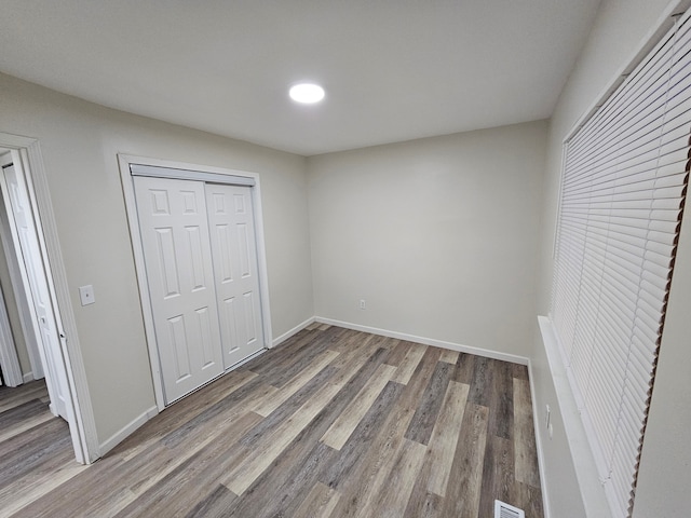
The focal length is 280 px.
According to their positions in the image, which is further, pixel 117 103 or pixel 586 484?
pixel 117 103

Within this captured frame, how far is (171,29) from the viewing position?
3.72 ft

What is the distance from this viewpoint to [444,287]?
311 centimetres

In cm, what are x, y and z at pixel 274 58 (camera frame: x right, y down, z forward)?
(-35, -98, 136)

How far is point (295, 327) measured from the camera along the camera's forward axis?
3.80 meters

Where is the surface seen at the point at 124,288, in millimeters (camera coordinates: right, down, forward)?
(-1616, 217, 2031)

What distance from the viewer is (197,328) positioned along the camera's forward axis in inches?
102

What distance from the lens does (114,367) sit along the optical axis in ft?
6.46

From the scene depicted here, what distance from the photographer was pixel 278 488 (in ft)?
5.41

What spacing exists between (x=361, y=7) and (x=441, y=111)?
132 centimetres

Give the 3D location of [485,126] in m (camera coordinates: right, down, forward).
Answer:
(1.30, -1.23, 2.57)

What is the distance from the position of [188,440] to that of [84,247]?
1.52m

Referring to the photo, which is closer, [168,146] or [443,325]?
[168,146]

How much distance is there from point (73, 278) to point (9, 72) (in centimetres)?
112

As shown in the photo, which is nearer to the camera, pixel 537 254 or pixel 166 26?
pixel 166 26

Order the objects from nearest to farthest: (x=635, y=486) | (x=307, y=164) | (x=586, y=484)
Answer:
(x=635, y=486), (x=586, y=484), (x=307, y=164)

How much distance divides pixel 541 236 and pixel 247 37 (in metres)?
2.65

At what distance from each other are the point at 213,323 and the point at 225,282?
417 millimetres

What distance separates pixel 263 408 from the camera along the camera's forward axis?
235cm

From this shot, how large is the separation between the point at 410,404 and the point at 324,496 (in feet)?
3.34

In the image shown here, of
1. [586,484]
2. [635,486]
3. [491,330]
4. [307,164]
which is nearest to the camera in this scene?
[635,486]

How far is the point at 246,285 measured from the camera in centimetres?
310

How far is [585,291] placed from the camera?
1164 millimetres
